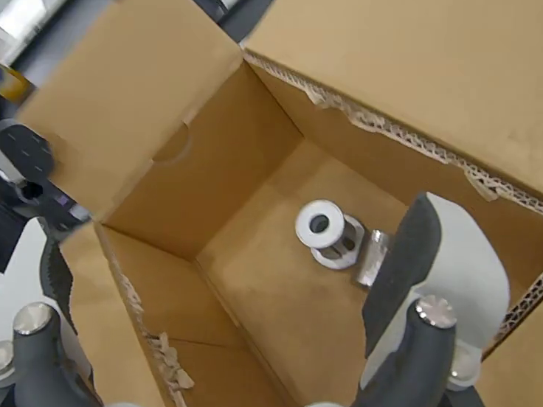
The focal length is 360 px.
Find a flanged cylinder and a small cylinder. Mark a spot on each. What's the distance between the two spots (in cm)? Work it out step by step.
Flanged cylinder: pixel (327, 233), depth ≈ 31.5 cm
Small cylinder: pixel (368, 257), depth ≈ 33.1 cm
Offset across the image ≈ 5.0 cm
Depth offset = 33.1 - 31.5 = 1.6 cm
Distance = √(offset across the image² + depth offset²) = √(5.0² + 1.6²) = 5.2 cm
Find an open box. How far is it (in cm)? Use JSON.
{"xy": [481, 72], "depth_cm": 19.7}
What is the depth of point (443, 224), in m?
0.085
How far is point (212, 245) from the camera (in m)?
0.459
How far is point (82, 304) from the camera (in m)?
0.303
